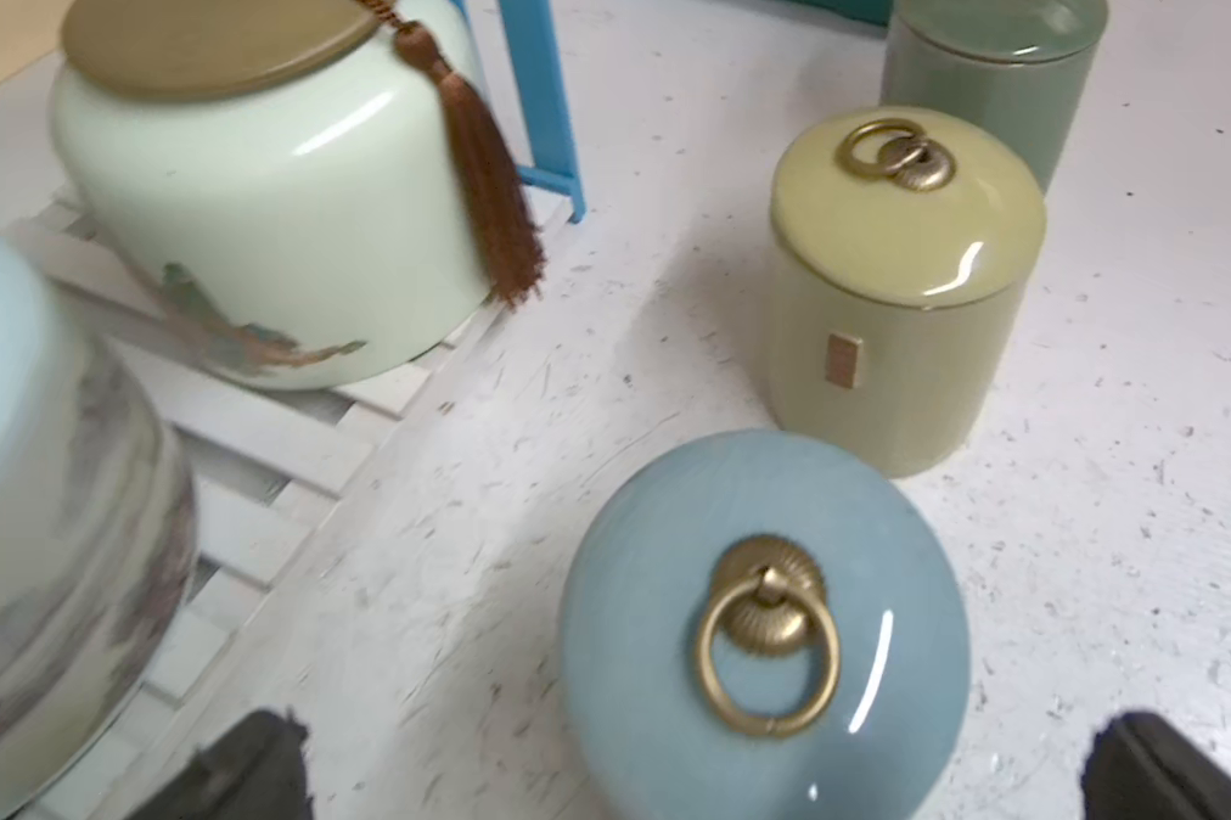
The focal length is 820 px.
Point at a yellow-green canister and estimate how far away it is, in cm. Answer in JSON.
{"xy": [905, 200], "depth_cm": 22.4}
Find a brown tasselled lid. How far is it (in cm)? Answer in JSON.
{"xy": [175, 33], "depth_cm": 22.4}
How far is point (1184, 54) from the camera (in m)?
0.437
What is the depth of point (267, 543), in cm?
24.3
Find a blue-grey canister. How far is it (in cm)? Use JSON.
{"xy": [759, 601], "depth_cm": 14.7}
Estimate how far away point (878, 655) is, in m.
0.146
